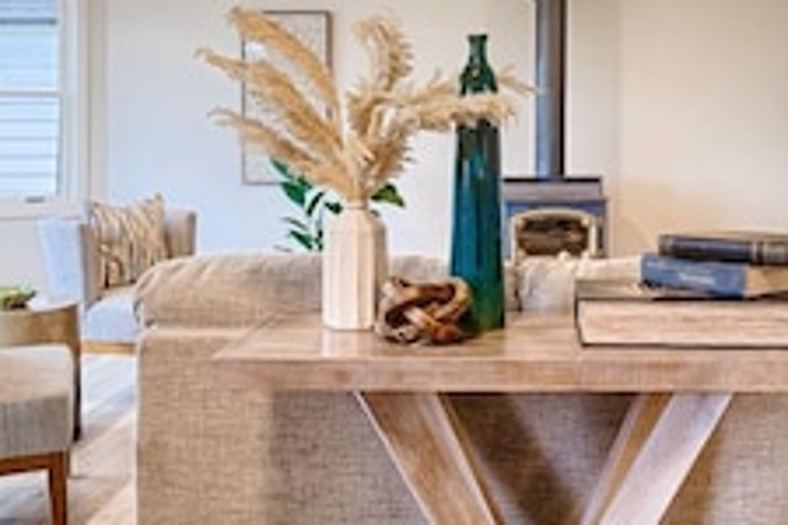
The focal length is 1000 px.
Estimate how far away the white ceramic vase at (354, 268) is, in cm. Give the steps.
Edge pixels: (354, 204), (354, 332)
True size ≈ 20.3 cm
Size in the image = 332 - 204 = 128 px
Distance from the camera = focal length * true size / size in the image = 1000 * 20.3 / 128 = 158.6 cm
